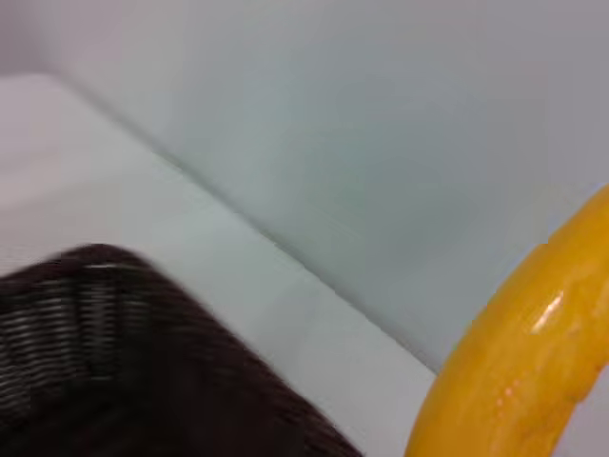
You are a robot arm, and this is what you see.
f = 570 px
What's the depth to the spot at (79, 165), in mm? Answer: 600 millimetres
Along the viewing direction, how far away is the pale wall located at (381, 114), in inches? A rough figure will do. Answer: 18 inches
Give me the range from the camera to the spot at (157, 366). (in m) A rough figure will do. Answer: 0.40 metres
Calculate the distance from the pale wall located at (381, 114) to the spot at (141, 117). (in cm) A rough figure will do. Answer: 32 centimetres
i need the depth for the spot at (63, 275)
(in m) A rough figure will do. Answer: 0.37 metres
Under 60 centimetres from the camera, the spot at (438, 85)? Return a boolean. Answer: true
